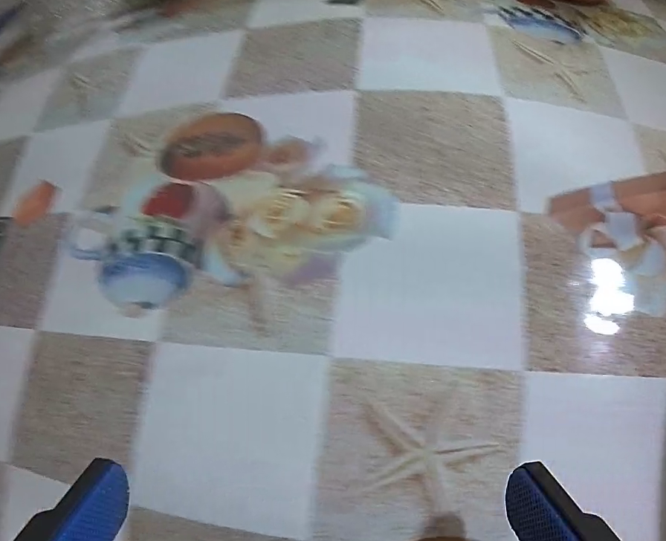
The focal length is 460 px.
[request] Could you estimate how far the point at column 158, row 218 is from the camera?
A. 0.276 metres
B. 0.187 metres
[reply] B.
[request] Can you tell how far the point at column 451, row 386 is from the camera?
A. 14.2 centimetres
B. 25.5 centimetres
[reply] A.
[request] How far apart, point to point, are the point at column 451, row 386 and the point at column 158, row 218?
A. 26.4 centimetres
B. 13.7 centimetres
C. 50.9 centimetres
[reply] B.
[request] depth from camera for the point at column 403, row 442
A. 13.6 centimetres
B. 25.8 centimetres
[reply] A.
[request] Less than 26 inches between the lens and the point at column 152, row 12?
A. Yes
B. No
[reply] A.
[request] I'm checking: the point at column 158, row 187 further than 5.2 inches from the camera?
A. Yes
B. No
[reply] A.
